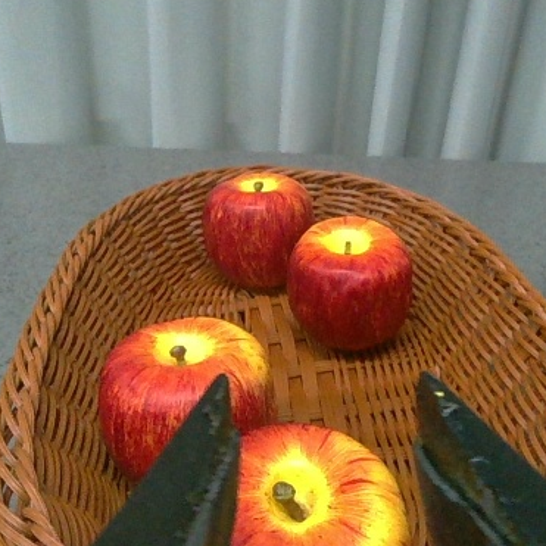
Q: How far is the apple at (311,505) laterally from where the fingertips are? Reply in plain English.
A: The sideways correction needed to align the end effector with the apple at (311,505) is 0.7 centimetres right.
Q: How far ahead of the fingertips, along the approach axis, is the apple at (311,505)? Reply in plain English.
A: Projected onto the approach axis, the distance from the fingertips to the apple at (311,505) comes to 3.6 centimetres.
Q: Which way, up or down in its own camera frame, should the end effector shift to point directly at the apple at (311,505)? Reply in plain English.
A: In the wrist camera image, pointing straight at the apple at (311,505) requires the gripper to move down.
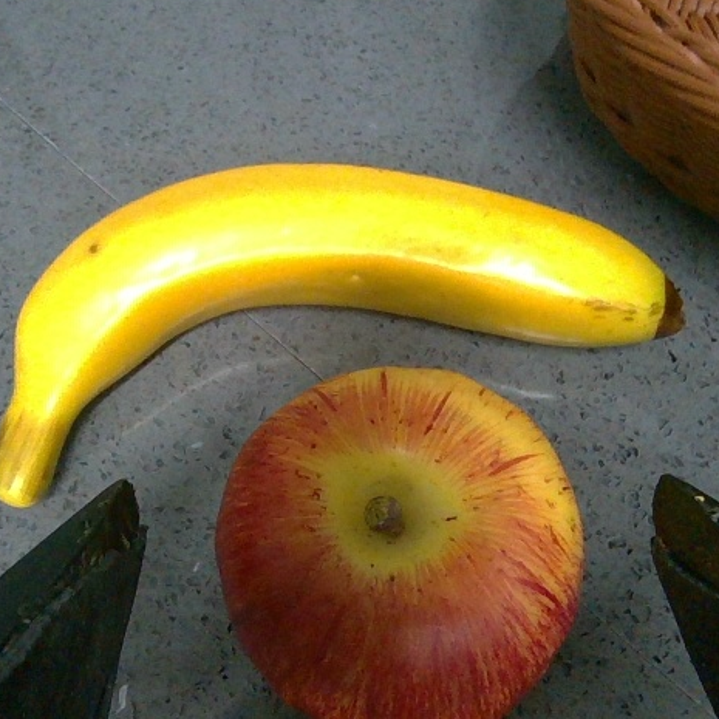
Q: How far is the red apple at (396,541) laterally from where the fingertips are? Reply in plain English.
A: The sideways correction needed to align the end effector with the red apple at (396,541) is 0.3 centimetres right.
